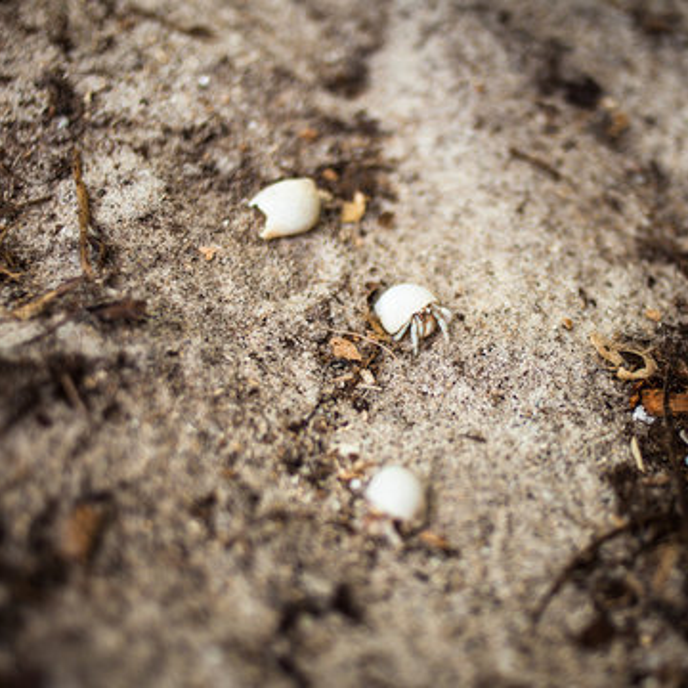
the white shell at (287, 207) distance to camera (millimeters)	211
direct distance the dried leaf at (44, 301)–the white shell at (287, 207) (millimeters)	75
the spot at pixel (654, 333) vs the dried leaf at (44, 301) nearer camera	dried leaf at (44, 301)
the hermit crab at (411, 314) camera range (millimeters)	197
